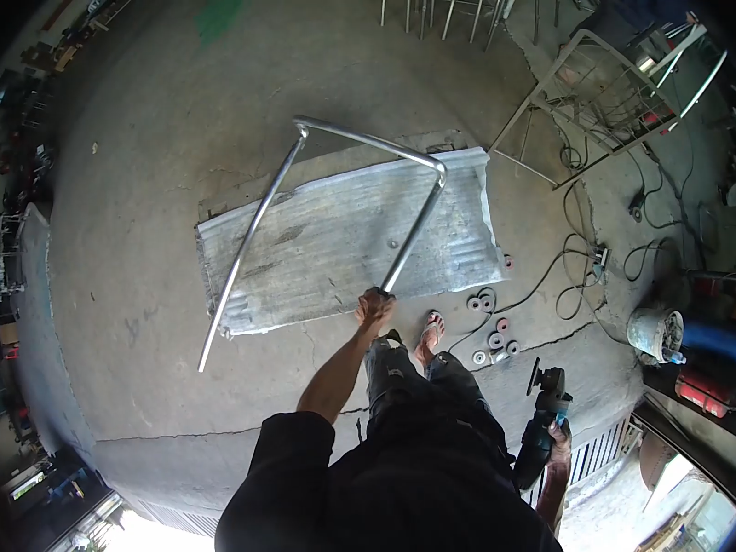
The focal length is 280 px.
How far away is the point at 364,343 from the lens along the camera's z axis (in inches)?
21.68

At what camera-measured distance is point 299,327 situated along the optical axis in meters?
1.410

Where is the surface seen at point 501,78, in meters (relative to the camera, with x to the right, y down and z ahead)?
(0.783, -1.188, 1.230)

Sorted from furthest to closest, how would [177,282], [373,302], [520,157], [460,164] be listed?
1. [177,282]
2. [520,157]
3. [460,164]
4. [373,302]

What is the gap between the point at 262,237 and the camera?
779 millimetres

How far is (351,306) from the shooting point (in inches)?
30.09

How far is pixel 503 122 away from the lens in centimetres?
126.8

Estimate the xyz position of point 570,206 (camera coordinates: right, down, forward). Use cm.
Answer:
(117.2, -42.5, 129.4)

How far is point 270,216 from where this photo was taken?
0.777 meters

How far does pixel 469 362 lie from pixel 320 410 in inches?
45.60

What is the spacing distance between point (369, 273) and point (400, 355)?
0.238 meters

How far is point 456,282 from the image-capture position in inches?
28.90

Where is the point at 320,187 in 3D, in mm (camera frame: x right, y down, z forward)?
(-132, -250, 761)

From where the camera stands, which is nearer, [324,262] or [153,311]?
[324,262]

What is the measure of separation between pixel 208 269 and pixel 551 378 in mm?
954

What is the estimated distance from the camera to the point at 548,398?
15.87 inches

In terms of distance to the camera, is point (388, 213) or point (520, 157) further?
point (520, 157)

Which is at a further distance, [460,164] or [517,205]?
[517,205]

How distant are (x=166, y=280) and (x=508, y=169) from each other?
6.924ft

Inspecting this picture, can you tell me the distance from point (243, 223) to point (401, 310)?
2.849ft

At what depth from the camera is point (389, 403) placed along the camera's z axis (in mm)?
548

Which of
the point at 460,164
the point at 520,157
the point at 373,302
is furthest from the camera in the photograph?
the point at 520,157

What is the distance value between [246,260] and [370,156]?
467mm
